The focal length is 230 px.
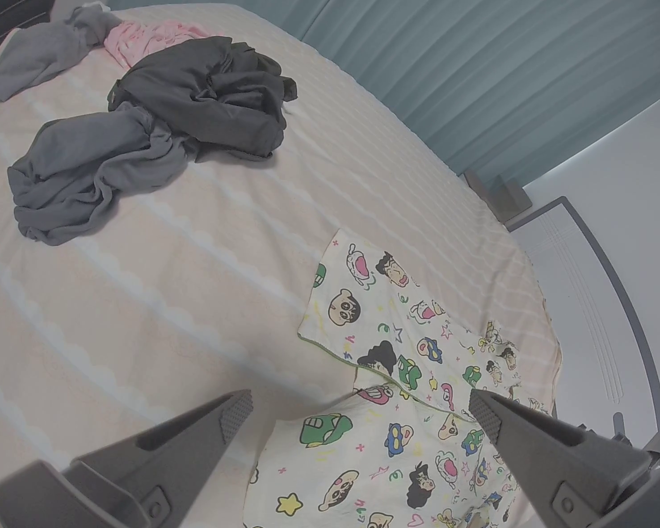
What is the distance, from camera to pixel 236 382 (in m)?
0.184

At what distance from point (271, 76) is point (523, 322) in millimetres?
855

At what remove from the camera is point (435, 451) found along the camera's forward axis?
23.3 centimetres

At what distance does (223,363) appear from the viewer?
186mm

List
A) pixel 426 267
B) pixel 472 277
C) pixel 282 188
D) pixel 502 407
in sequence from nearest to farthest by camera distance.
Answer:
pixel 502 407 < pixel 282 188 < pixel 426 267 < pixel 472 277

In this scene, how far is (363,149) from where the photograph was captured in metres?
0.552

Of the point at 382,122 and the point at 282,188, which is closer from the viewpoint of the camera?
the point at 282,188

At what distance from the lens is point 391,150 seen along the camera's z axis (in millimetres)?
677

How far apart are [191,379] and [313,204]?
269 mm

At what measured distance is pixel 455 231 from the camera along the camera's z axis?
2.141 ft

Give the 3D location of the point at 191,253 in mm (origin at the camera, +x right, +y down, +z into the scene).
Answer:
(-138, -12, 216)

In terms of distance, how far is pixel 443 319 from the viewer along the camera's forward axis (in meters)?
0.379

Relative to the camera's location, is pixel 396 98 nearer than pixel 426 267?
No

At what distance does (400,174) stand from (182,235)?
563 millimetres

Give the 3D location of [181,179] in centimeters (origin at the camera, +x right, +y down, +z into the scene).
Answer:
(-17.6, -9.9, 24.4)

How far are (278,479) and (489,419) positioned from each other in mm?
183

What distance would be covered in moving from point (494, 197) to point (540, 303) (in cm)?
100.9

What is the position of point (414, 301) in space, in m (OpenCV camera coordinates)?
(0.135, 0.060, 0.353)

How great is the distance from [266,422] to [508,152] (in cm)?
184.0

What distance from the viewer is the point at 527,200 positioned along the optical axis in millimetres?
1140

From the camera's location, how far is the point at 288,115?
1.436 feet

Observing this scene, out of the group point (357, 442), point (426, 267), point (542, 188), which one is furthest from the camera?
point (542, 188)

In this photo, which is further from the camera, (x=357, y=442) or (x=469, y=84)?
(x=469, y=84)
